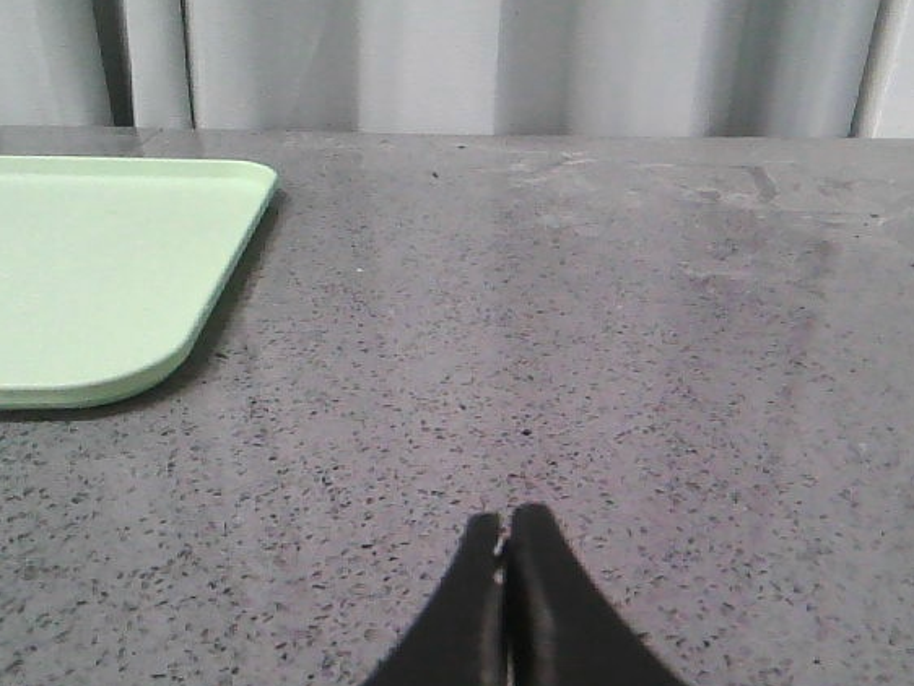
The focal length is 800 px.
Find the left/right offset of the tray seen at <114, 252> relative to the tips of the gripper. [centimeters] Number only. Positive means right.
-19.0

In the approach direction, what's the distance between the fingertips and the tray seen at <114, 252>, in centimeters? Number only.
27.7

